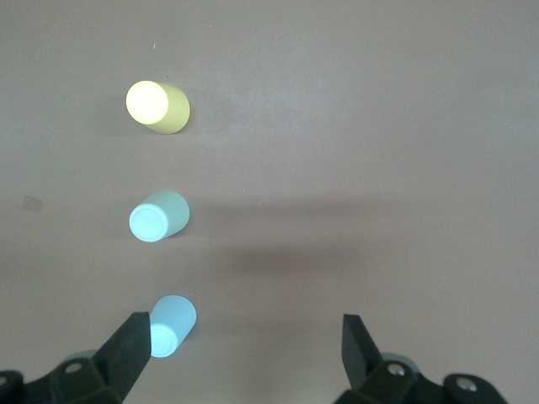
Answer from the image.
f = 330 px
A curtain is lowered over the photo from its top edge. Which of the yellow cup seen at (157, 105) or the light blue cup seen at (162, 215) gets covered first?
the yellow cup

Which of the yellow cup seen at (157, 105) or the light blue cup seen at (162, 215) survives longer if the picture is cropped downward from its top?
the light blue cup

